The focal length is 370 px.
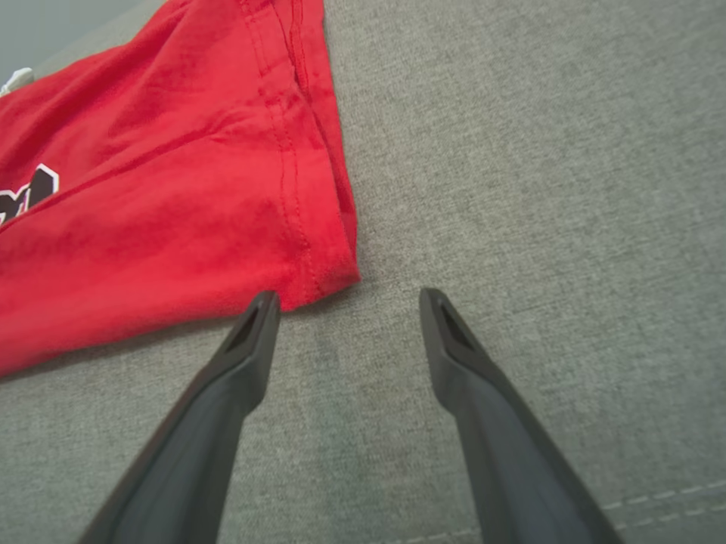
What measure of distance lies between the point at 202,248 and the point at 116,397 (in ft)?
0.204

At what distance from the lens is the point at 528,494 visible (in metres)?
0.060

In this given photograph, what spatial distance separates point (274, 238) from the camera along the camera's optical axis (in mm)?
125

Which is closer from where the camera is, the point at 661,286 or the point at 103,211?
the point at 661,286

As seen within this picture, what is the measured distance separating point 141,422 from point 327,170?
0.354ft

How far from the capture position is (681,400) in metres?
0.090

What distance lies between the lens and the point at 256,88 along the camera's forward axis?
15.5 cm

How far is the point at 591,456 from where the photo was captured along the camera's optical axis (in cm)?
9.2

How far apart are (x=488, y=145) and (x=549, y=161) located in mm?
19

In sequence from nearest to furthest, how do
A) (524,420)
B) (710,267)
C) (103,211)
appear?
(524,420) → (710,267) → (103,211)

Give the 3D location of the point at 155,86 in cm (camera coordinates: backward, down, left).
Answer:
(-16.7, -8.8, 9.8)

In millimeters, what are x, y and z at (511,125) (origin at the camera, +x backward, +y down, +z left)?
(-125, -48, -49)

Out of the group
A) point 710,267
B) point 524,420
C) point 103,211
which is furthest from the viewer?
point 103,211

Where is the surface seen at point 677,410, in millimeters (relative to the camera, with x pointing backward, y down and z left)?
(-90, 33, -74)

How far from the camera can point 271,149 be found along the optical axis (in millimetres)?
140

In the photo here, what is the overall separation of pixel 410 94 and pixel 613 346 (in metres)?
0.107

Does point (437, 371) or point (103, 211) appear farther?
point (103, 211)

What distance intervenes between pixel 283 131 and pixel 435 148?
0.057 m

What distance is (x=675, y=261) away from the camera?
100 mm

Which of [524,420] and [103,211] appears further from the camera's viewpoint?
[103,211]

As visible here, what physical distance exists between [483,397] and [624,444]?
0.146 ft

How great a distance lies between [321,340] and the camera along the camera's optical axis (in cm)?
11.6

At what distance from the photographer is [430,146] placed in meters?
0.130
